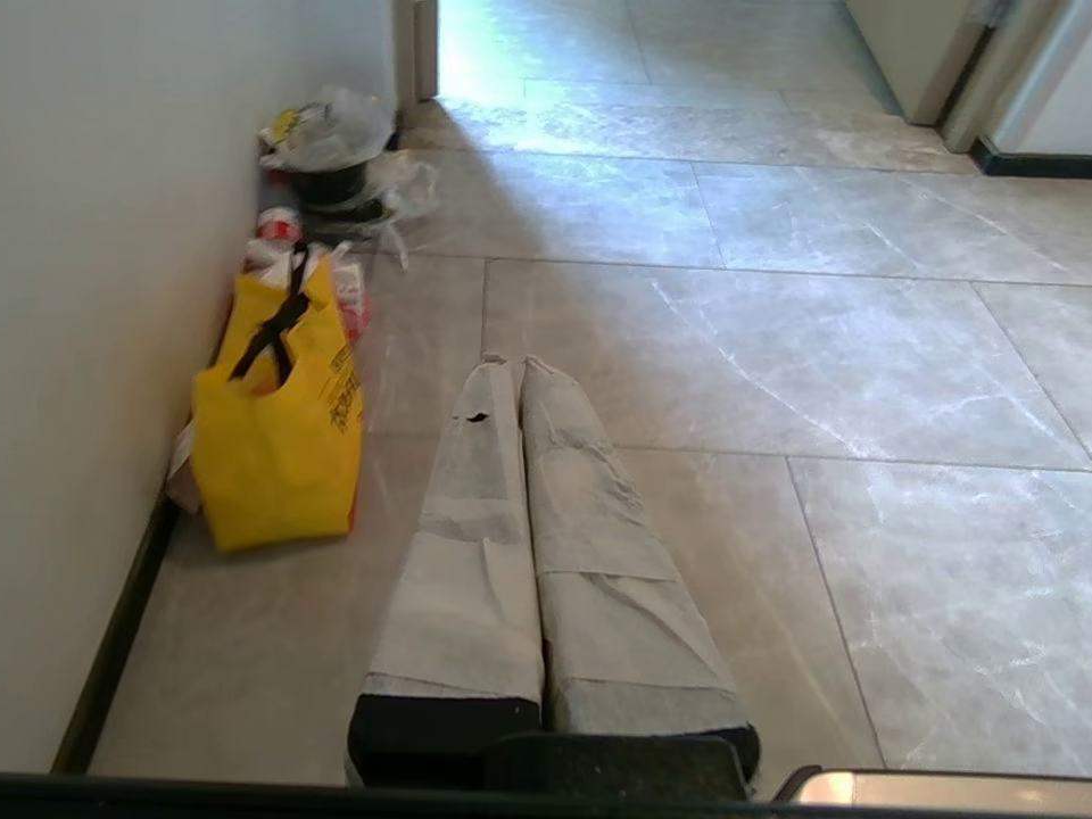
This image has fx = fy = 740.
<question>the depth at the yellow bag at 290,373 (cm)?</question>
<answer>It's about 70.9 centimeters away.</answer>
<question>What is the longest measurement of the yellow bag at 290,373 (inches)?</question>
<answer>That's around 11.7 inches.</answer>
